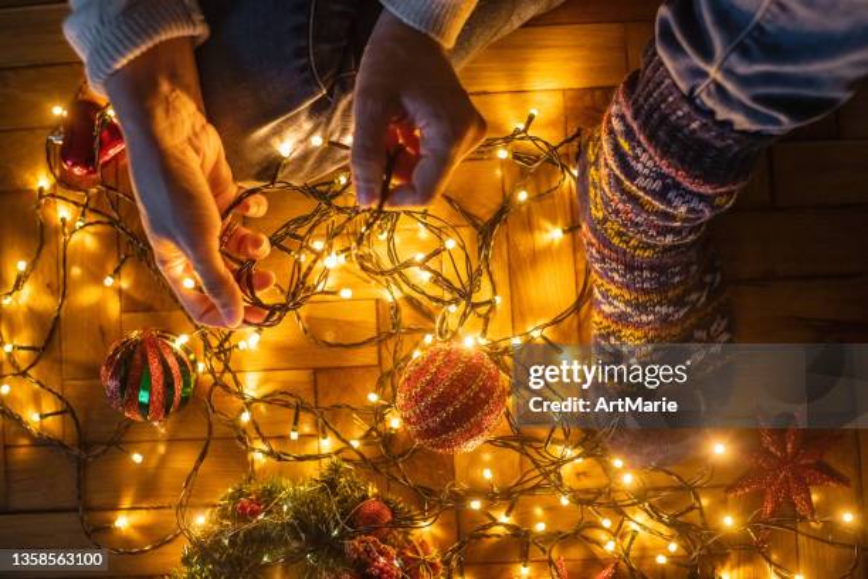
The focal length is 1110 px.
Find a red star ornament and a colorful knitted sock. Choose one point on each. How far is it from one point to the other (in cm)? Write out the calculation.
Red star ornament: at (789, 470), depth ≈ 87.1 cm
Colorful knitted sock: at (658, 210), depth ≈ 73.3 cm
Offset across the image ≈ 23.3 cm
Depth offset = 87.1 − 73.3 = 13.8 cm
Total distance = √(offset across the image² + depth offset²) = √(23.3² + 13.8²) = 27.1 cm
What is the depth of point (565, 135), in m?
0.936
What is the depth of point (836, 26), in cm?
56.7
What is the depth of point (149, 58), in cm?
70.4
